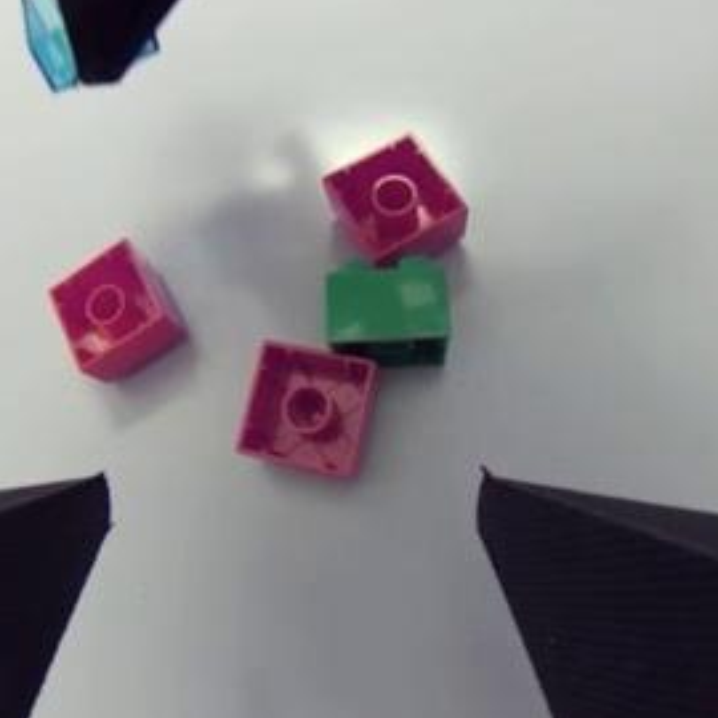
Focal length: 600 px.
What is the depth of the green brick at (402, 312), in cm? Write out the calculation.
Physical span ≈ 3.1 cm
Endpoints: (325, 312), (448, 312)
Span in pixels = 448 - 325 = 123 px
Depth = focal length · physical span / span in pixels = 600 · 3.1 / 123 = 15.1 cm
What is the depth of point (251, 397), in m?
0.16
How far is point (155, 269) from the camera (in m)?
0.20
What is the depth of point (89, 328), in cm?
18.5
